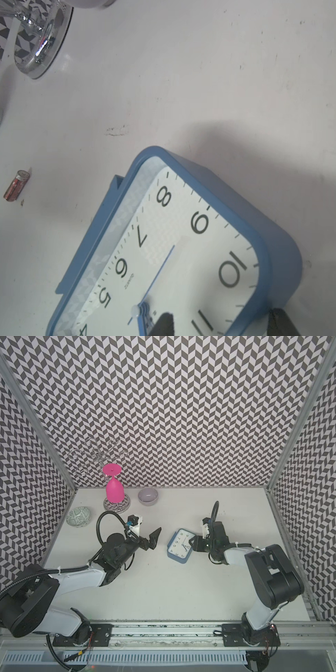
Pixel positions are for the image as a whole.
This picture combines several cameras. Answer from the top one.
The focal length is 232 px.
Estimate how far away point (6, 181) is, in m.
0.344
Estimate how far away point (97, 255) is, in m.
0.152
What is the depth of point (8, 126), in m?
0.394
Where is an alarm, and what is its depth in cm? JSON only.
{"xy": [181, 248], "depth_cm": 12.5}
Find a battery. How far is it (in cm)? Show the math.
Pixel: (16, 185)
Opposite edges: (8, 201), (25, 171)
Apparent size = sqrt((25 - 8)^2 + (201 - 171)^2) = 34 px
Actual size ≈ 4.7 cm
Depth = focal length * actual size / apparent size = 232 * 4.7 / 34 = 32.1 cm
